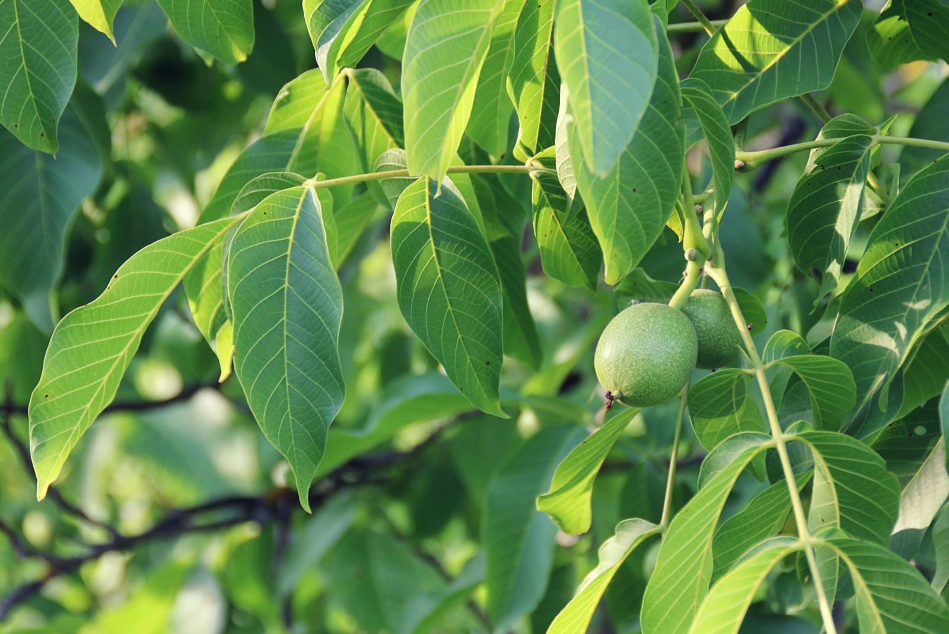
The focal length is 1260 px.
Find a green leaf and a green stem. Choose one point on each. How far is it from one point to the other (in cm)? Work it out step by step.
Green leaf: at (287, 326), depth: about 49.3 cm
Green stem: at (451, 171), depth: about 52.8 cm
Offset across the image: about 9.1 cm
Depth offset = 52.8 - 49.3 = 3.5 cm
Distance = sqrt(offset across the image^2 + depth offset^2) = sqrt(9.1^2 + 3.5^2) = 9.7 cm
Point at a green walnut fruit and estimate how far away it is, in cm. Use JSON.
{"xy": [646, 354], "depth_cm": 48.0}
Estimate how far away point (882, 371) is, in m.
0.50
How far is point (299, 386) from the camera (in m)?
0.49
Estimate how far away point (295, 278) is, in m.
0.50
